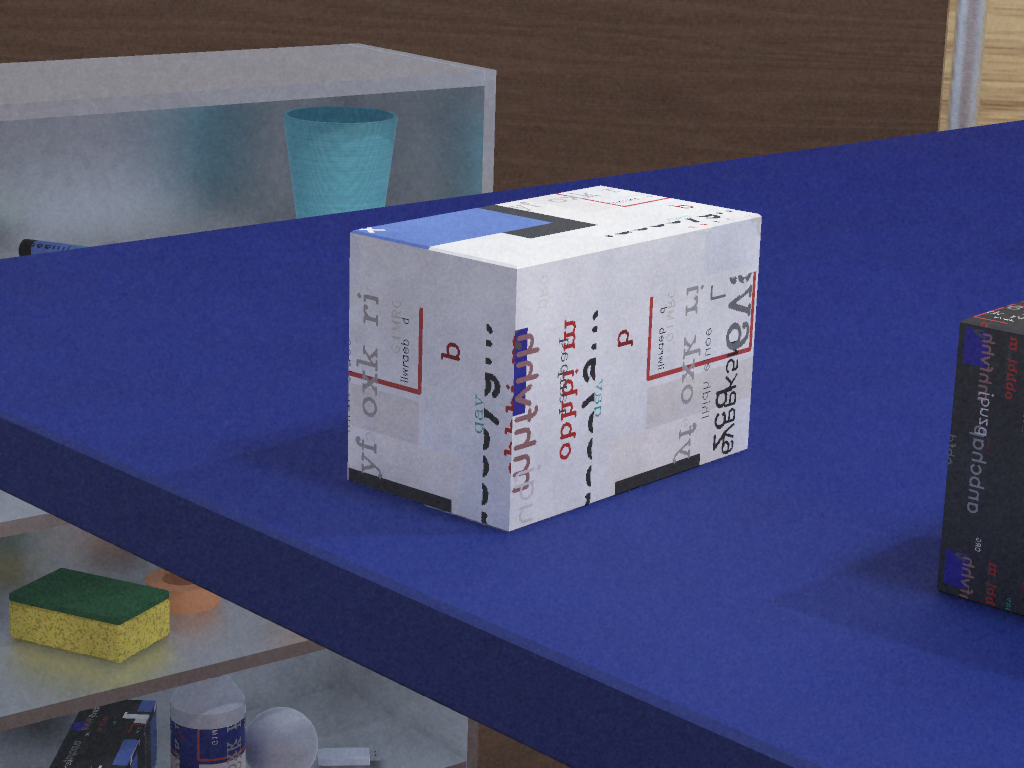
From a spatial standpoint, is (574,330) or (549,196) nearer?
(574,330)

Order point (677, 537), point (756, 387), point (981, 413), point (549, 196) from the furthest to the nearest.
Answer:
point (756, 387) → point (549, 196) → point (677, 537) → point (981, 413)

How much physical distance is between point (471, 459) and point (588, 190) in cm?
13.3

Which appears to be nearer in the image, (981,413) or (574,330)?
(981,413)

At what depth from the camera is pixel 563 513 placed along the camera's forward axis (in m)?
0.65

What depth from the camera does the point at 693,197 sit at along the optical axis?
3.835ft

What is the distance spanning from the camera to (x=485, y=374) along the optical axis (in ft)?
2.06

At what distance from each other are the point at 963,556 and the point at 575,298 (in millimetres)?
135

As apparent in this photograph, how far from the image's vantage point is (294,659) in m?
1.85

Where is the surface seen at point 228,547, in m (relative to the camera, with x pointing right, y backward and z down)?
(-0.085, -0.649, 0.049)

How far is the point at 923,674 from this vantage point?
0.54m

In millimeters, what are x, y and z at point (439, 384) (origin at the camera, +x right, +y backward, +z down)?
(-21, -642, 0)

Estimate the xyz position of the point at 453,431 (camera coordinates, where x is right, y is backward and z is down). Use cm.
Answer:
(-1.7, -64.2, 1.4)

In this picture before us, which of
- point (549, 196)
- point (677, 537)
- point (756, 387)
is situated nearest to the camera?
point (677, 537)

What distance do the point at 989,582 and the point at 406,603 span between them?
15.8cm

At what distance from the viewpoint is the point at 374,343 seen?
657 mm

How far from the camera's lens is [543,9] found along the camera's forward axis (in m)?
3.06

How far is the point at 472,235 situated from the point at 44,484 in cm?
17.9

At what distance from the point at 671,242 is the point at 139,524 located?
0.19 metres

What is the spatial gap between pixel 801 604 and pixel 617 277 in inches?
4.74

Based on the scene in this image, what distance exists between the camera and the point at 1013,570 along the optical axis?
0.58m

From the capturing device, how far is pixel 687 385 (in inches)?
27.08
